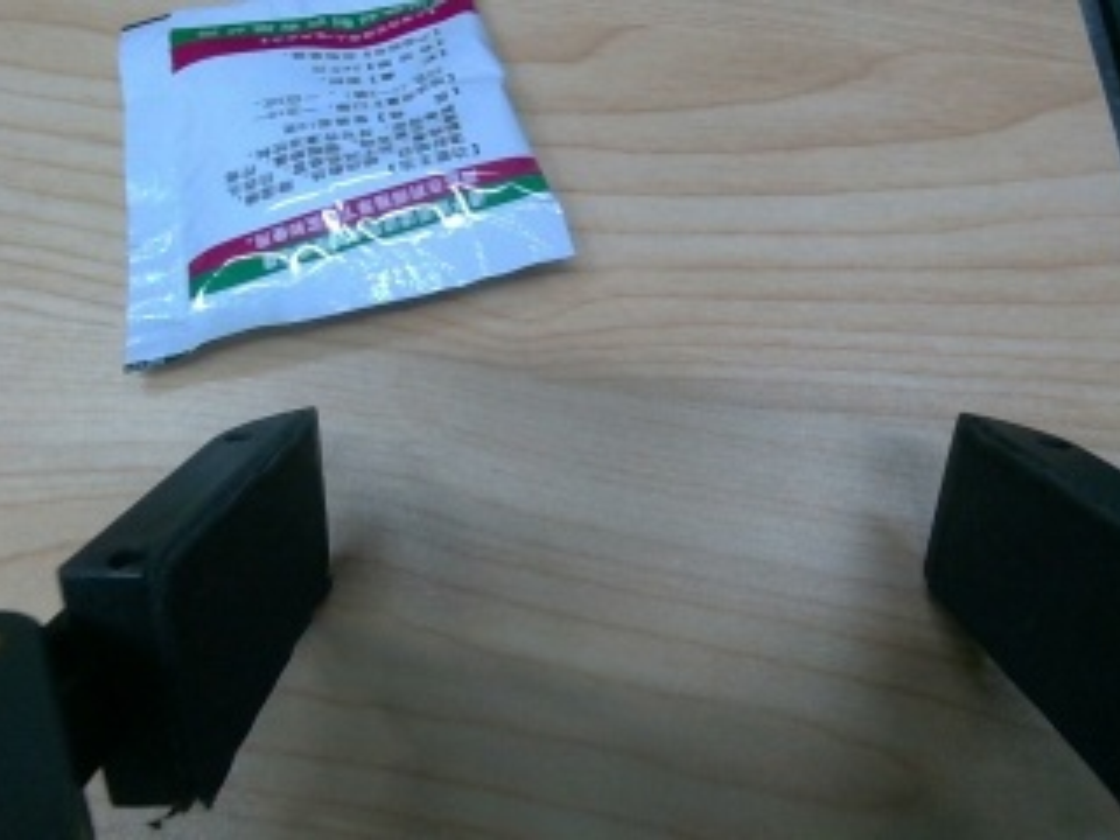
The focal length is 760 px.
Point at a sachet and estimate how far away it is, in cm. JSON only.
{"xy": [330, 166], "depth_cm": 12.4}
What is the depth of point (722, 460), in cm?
10.9
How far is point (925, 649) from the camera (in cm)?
9.6
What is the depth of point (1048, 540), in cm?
7.2
